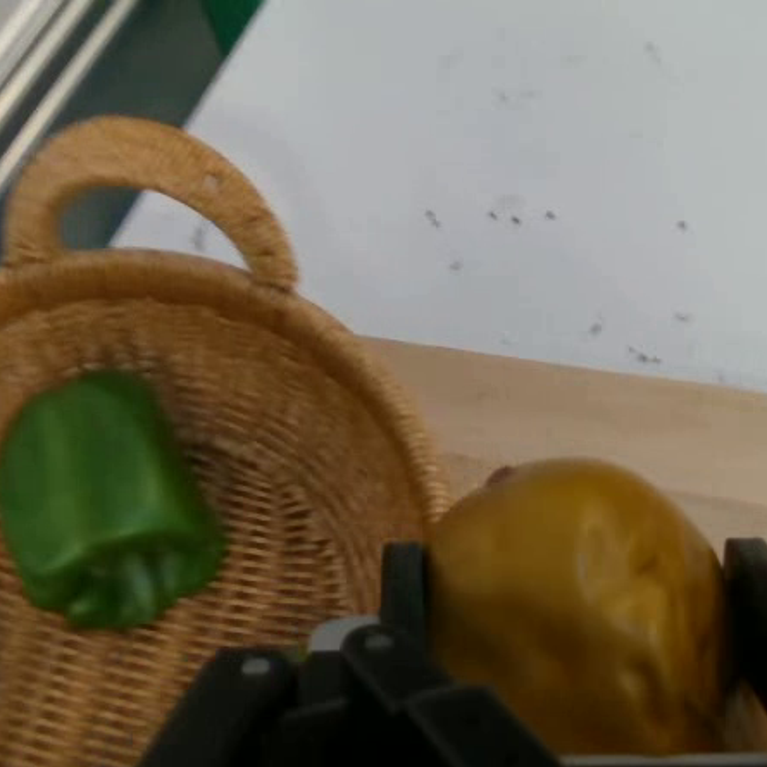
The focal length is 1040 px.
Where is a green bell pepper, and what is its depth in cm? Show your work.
Position in the image: (102, 498)
Opposite edges: (42, 392), (153, 621)
Apparent size = √((153 - 42)² + (621 - 392)²) = 254 px
Actual size ≈ 9.1 cm
Depth = focal length · actual size / apparent size = 1040 · 9.1 / 254 = 37.3 cm
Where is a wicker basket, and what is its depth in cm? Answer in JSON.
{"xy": [297, 371], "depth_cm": 38.6}
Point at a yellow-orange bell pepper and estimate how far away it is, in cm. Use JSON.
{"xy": [579, 604], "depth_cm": 15.6}
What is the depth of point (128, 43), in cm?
66.9
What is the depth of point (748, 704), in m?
0.168
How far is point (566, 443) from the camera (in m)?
0.404
